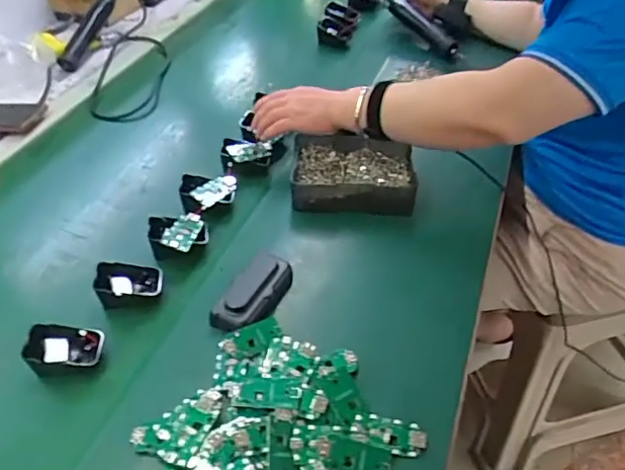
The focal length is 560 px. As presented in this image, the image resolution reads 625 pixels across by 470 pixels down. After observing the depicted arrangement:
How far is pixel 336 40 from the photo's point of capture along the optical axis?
1142 millimetres

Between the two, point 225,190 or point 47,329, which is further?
point 225,190

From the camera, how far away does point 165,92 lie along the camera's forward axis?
120.2cm

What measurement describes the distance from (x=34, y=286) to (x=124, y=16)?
673 mm

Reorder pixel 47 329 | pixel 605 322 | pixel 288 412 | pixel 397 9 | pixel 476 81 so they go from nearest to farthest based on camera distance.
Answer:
pixel 288 412 → pixel 47 329 → pixel 476 81 → pixel 605 322 → pixel 397 9

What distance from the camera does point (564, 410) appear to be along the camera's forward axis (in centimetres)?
137.3

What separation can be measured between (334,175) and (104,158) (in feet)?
1.328

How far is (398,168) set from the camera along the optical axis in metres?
0.766

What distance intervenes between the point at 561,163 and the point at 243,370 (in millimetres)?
585

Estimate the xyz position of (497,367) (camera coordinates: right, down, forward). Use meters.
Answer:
(0.398, 0.285, 1.211)

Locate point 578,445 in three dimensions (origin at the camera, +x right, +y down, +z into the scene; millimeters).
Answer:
(568, 448, 1198)

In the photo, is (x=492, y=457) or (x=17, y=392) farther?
(x=492, y=457)

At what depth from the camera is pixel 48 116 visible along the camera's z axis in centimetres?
92.1

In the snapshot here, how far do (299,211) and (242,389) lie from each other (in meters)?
0.281

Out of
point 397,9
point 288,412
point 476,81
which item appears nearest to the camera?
point 288,412

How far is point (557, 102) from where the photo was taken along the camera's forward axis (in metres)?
0.658

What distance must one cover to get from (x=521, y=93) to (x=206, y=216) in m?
0.406

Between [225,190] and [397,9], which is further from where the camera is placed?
[397,9]

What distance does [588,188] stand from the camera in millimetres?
839

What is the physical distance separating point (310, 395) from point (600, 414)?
0.887m

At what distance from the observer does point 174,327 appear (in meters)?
0.617

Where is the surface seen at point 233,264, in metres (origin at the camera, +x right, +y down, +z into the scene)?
(-0.093, 0.035, 0.656)

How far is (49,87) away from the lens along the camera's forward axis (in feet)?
3.287
